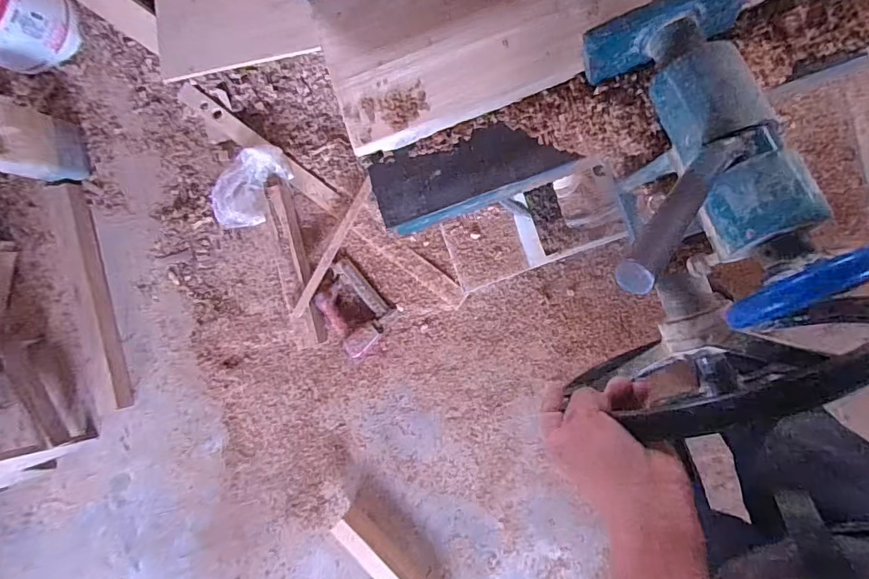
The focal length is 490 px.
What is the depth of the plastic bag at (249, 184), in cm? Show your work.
Edges: (274, 147), (223, 228)
True span ≈ 26.8 cm
Span in the image = √((274 - 223)² + (228 - 147)²) = 96 px
Depth = focal length · true span / span in the image = 490 · 26.8 / 96 = 136.8 cm
